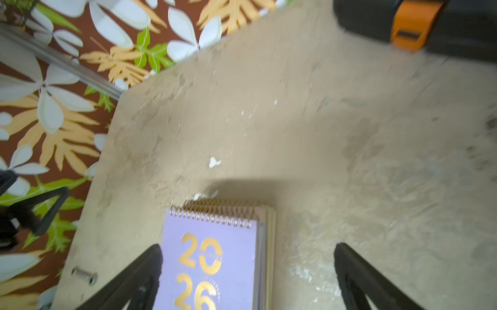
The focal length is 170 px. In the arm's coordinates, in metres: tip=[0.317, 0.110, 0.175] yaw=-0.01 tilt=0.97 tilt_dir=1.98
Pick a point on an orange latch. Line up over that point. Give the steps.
Orange latch: at (416, 13)
Where the gripper would land: (312, 241)
Offset right in the picture ≈ 0.151 m
Offset up in the picture ≈ 0.219 m
Picture right, in the arm's axes = (cos(yaw), sin(yaw)) = (cos(-0.01), sin(-0.01)) = (1.000, -0.010)
Picture up, in the arm's axes = (-sin(yaw), cos(yaw)) = (0.010, 1.000)
Move = offset right × picture right + offset up × picture up = 0.151 × (1.000, -0.010) + 0.219 × (0.010, 1.000) = (0.153, 0.217) m
Goal = tip + move = (0.317, 0.110) + (0.153, 0.217) = (0.470, 0.327) m
Length of the move = √(0.153² + 0.217²) = 0.266 m
Already lined up (within 0.02 m)? 0.266 ≥ 0.02, so no
